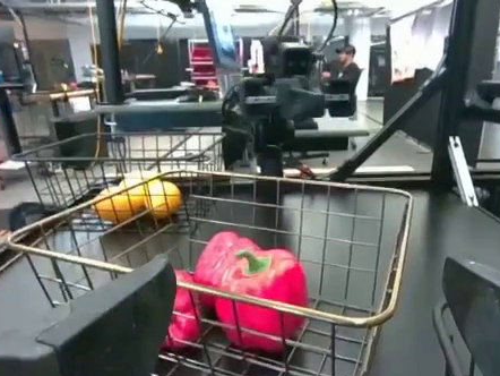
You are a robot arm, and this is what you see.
* **the red bell pepper seen at (267, 276) left or right of hand:** Left.
* **Hand cam up/down from the tool axis for the red bell pepper seen at (267, 276):** Down.
